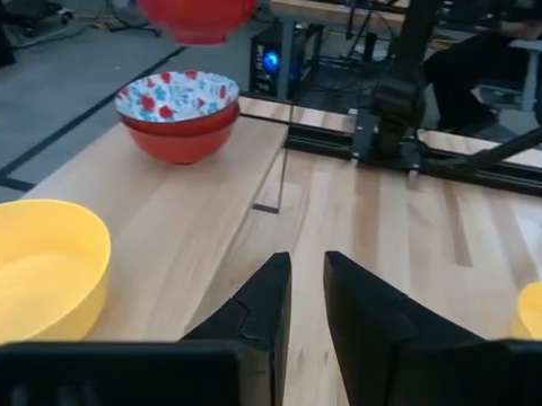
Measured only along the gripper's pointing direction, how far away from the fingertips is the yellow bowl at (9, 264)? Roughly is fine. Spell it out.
Thirteen centimetres
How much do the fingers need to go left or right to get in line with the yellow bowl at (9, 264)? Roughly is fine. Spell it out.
Left twenty centimetres
